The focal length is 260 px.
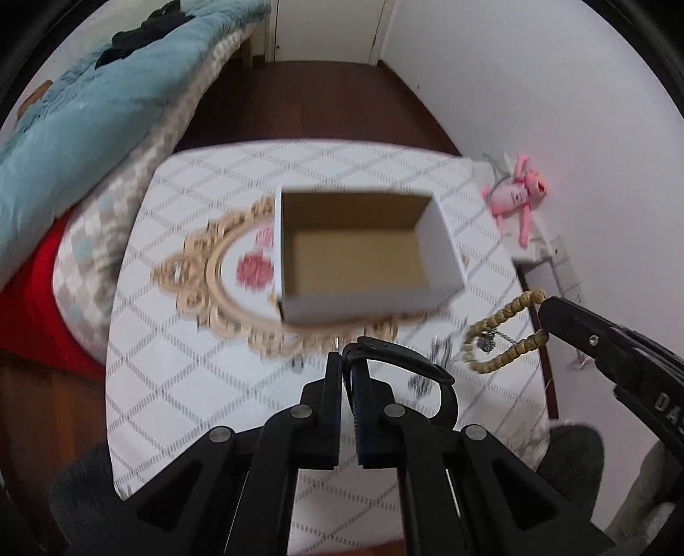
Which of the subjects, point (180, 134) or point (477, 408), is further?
point (180, 134)

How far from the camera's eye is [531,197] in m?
0.671

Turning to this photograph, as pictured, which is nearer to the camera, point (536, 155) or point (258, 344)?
point (258, 344)

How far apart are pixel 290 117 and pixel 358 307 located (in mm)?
1282

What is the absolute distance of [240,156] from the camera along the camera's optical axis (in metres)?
0.351

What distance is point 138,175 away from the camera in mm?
318

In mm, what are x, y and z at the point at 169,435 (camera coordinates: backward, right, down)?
(-197, -181, 149)

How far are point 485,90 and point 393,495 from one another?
1330 mm

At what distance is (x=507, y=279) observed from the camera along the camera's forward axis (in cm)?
34.2

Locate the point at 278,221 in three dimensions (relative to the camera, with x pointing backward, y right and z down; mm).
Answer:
(-232, -61, -64)

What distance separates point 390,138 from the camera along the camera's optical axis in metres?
1.160

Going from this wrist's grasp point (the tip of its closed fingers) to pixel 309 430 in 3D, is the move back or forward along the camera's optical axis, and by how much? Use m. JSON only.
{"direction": "back", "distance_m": 0.059}

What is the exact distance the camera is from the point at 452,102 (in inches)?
39.24

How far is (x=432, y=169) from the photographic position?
0.407 meters

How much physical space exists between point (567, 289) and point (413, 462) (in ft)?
2.996

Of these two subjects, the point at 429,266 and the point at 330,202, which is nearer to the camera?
the point at 330,202

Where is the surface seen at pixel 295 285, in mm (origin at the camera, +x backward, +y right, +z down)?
(-283, -53, -5)

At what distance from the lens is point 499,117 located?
2.449ft

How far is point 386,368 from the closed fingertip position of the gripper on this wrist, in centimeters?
15.0

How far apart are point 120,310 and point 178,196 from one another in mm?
180

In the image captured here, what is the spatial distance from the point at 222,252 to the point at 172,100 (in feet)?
1.625

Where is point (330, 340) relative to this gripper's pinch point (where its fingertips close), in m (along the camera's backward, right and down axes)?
(-0.138, -0.013, 0.016)

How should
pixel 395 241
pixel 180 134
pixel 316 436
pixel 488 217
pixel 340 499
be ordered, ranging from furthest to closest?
pixel 180 134, pixel 488 217, pixel 395 241, pixel 340 499, pixel 316 436

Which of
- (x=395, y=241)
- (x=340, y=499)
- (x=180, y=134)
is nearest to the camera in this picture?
(x=340, y=499)

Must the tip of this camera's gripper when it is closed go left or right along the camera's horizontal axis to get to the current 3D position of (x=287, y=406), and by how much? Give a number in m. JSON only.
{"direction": "left", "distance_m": 0.055}

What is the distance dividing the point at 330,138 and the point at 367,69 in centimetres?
123.7

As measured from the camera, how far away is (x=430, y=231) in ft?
0.964
